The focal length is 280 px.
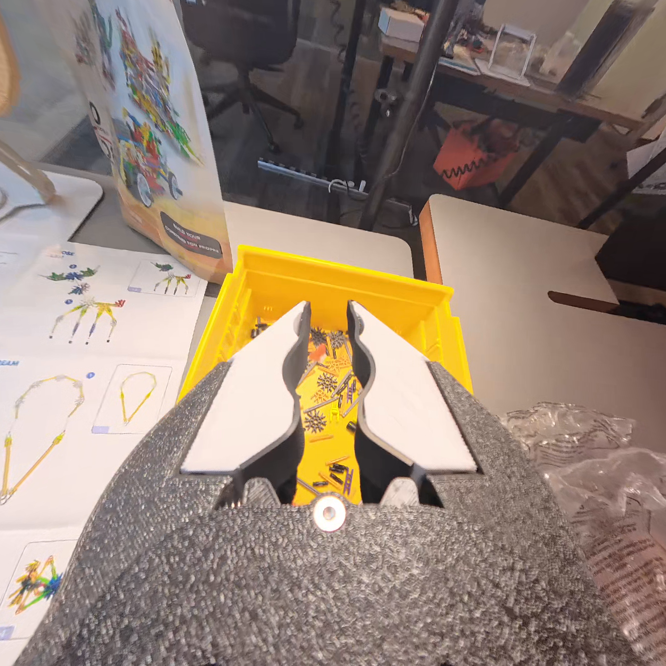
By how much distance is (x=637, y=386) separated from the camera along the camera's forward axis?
31.7 cm

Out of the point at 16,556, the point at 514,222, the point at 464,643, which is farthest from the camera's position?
the point at 514,222

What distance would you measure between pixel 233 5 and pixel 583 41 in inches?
65.71

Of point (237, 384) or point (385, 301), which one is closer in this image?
point (237, 384)

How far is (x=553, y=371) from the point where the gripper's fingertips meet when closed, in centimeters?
29.1

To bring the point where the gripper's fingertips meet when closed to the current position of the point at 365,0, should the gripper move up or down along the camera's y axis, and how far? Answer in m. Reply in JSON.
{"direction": "up", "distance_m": 1.441}

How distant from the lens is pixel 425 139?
2.080 metres

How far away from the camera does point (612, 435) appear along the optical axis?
20.5 centimetres

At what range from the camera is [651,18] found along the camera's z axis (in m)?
1.685

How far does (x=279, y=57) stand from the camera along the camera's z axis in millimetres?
1386

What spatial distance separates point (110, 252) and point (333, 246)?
0.939ft

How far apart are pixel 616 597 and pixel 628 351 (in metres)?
0.280

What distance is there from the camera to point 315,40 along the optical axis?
281.1 cm

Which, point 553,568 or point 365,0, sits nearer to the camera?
point 553,568

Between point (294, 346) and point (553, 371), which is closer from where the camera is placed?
point (294, 346)

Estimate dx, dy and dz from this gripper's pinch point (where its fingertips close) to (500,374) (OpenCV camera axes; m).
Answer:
(0.174, 0.058, 0.138)

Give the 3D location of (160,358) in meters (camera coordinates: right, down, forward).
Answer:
(-0.180, 0.027, 0.291)

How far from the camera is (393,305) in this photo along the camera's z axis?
0.300 meters

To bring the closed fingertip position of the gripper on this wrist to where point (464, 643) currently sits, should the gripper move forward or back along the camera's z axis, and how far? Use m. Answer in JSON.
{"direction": "back", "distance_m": 0.115}

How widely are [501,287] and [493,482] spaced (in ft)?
1.173

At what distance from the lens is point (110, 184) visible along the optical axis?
15.70 inches

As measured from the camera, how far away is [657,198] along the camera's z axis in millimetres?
2147

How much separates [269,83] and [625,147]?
3627 mm

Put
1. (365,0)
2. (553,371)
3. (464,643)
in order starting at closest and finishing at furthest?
(464,643) < (553,371) < (365,0)

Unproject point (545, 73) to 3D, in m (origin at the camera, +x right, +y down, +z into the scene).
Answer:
(0.949, -1.164, 1.251)

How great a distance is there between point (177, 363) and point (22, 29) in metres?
3.137

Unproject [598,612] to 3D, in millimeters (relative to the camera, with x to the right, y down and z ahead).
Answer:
(41, 44, 44)
